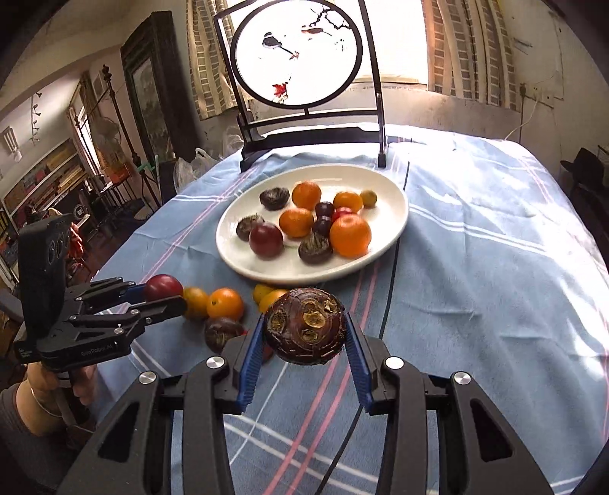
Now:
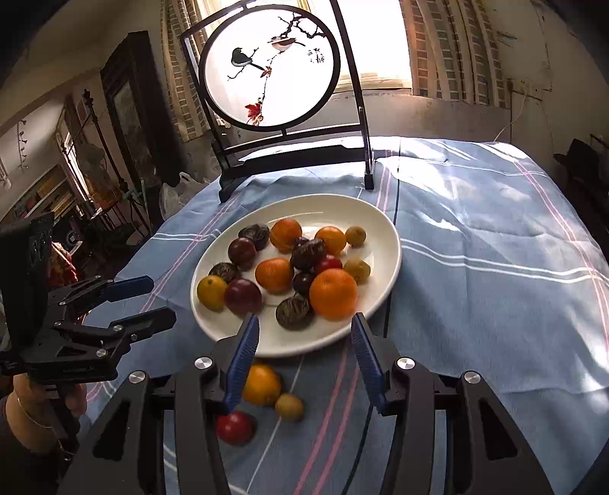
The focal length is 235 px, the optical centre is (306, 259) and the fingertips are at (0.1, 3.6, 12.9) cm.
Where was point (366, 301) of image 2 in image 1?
[376, 245]
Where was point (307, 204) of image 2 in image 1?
[326, 172]
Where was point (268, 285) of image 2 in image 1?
[290, 229]
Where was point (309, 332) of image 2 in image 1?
[326, 265]
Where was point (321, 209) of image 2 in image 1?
[338, 177]
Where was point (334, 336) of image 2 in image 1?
[351, 264]
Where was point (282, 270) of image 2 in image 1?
[304, 217]
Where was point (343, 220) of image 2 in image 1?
[358, 186]
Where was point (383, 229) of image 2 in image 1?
[393, 194]
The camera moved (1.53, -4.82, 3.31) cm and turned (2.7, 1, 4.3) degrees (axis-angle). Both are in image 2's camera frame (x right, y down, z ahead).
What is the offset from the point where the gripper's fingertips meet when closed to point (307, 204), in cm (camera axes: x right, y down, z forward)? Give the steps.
In image 1: (326, 172)
Lens distortion: too large to triangulate
Estimated depth: about 35.3 cm
Right of the camera = (x - centre x) * depth / focal length = (307 - 306) * 35.3 / 235 = 0.2 cm
Down from the camera = (y - centre y) * depth / focal length = (204 - 259) * 35.3 / 235 = -8.3 cm
Offset = (right, down, depth) - fingertips = (0.2, -8.3, 35.3) - (0.1, 3.6, 12.9) = (0.1, -11.9, 22.4) cm
Between the fingers? no
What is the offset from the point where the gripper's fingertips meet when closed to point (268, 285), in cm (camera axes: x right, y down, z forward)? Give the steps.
In image 1: (290, 229)
Lens distortion: small
Corrected for the turn = (290, 229) rotated by (-2.7, -1, -4.3) degrees = (284, 242)
Shift in y = 242 - 285 = -43 px
Pixels from centre = 242 - 259 = -17 px
Depth = (focal length * move down - pixels from centre * move ahead) / shift = (235 * (-4.82) - (-17) * 3.31) / (-43) = (-1132.7 - (-56.27)) / (-43) = -1076.43 / (-43) = 25.0 cm
Right of the camera = (x - centre x) * depth / focal length = (268 - 306) * 25.0 / 235 = -4.0 cm
Down from the camera = (y - centre y) * depth / focal length = (285 - 259) * 25.0 / 235 = 2.8 cm
Offset = (right, down, depth) - fingertips = (-4.0, 2.8, 25.0) - (0.1, 3.6, 12.9) = (-4.1, -0.8, 12.1) cm
Between the fingers? no
